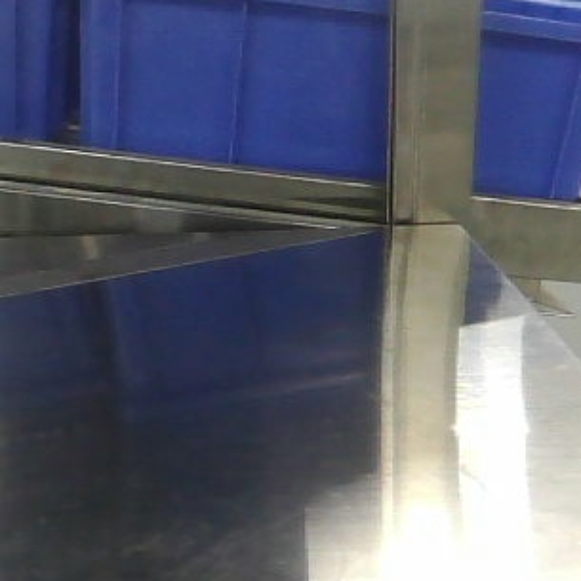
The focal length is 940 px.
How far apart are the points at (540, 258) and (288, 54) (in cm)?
28.2
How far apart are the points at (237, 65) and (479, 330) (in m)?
0.332
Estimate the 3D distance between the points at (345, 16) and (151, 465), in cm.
52.8
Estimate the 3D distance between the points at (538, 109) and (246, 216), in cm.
27.3
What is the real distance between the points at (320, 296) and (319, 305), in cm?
1.1
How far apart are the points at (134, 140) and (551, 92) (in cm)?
36.6
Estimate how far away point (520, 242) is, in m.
0.833
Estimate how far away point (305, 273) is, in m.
0.865
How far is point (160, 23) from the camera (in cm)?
78.1
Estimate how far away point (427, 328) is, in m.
0.797
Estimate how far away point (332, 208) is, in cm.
81.3
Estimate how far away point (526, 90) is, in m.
0.819
